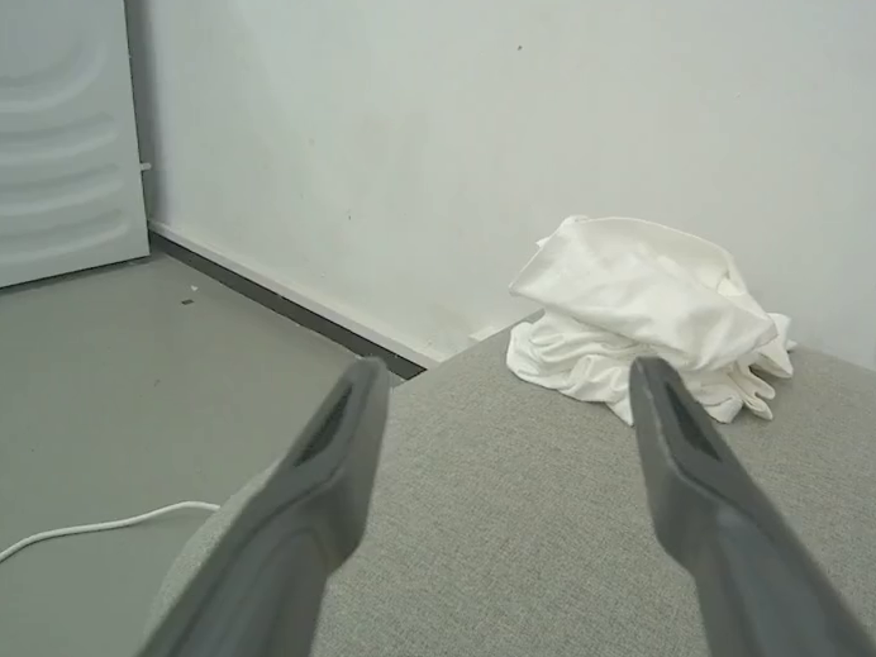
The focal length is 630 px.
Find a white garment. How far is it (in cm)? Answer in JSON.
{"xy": [638, 287], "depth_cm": 40.3}
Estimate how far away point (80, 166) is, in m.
1.247
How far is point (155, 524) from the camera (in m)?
0.783
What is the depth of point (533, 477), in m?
0.359
